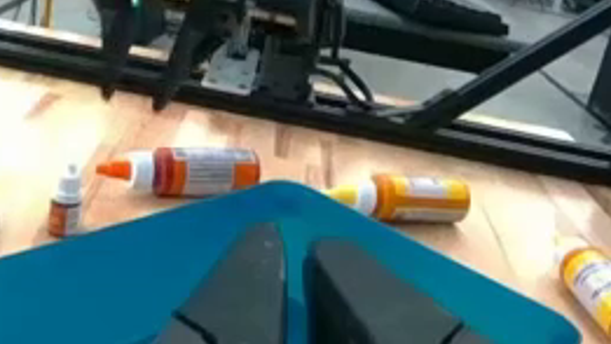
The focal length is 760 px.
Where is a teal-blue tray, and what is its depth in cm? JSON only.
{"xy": [10, 333], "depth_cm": 33.3}
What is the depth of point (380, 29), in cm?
176.6
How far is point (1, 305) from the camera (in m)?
0.334
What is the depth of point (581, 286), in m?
0.564
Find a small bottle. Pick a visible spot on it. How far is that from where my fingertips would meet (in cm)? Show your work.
Where the fingertips would meet: at (304, 259), depth ≈ 11.0 cm
Small bottle: at (172, 174), depth ≈ 59.8 cm
Forward = object depth - fingertip depth = 59.8 - 11.0 = 48.8 cm
Right of the fingertips ≈ -5.9 cm
Down from the fingertips ≈ 1.8 cm
Total distance = sqrt(forward^2 + right^2 + down^2) = sqrt(48.8^2 + (-5.9)^2 + 1.8^2) = 49.2 cm
